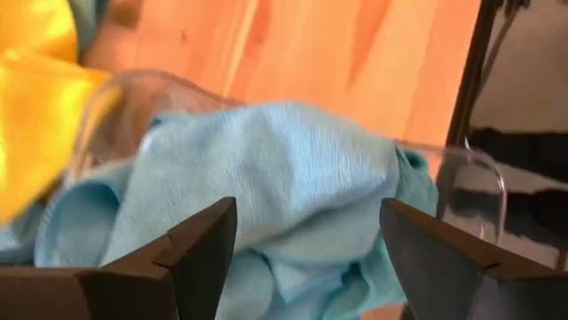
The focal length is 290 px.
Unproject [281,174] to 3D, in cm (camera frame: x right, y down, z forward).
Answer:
(-0.2, 0.6, 15.7)

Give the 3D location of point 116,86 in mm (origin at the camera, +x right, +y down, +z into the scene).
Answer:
(-119, -54, 201)

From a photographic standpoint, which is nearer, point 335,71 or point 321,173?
point 321,173

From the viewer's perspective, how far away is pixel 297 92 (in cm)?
27.1

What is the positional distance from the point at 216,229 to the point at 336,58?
0.790ft

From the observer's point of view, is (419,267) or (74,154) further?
(74,154)

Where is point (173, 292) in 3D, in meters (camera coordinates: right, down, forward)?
(-0.023, 0.026, 0.057)

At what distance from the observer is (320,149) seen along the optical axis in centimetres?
15.4

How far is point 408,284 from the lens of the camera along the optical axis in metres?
0.087

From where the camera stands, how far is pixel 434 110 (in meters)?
0.304

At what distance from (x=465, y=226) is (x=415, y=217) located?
0.930ft

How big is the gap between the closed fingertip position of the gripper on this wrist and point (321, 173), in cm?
4.5

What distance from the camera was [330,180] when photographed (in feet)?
0.493

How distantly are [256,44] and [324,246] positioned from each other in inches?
7.61

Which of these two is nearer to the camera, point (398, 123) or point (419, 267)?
point (419, 267)

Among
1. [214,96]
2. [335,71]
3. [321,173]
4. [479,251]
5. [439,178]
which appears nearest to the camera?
[479,251]

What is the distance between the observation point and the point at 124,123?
0.238 metres

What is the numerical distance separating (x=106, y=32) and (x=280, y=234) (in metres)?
0.221

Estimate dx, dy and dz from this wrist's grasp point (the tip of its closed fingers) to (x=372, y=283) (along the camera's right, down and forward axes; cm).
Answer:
(3.9, 5.0, 5.4)

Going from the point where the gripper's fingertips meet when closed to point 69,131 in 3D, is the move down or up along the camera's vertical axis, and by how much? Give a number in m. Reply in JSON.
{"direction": "up", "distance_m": 0.039}

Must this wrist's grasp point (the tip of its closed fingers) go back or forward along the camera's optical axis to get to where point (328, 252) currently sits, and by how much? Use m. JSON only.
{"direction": "forward", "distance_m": 0.043}

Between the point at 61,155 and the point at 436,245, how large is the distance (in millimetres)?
207

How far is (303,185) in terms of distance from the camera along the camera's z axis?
0.505ft

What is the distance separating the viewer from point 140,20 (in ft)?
0.787

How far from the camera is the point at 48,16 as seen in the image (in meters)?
0.207

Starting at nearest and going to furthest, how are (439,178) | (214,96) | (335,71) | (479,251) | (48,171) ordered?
(479,251)
(48,171)
(214,96)
(335,71)
(439,178)

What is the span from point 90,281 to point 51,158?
0.599 ft
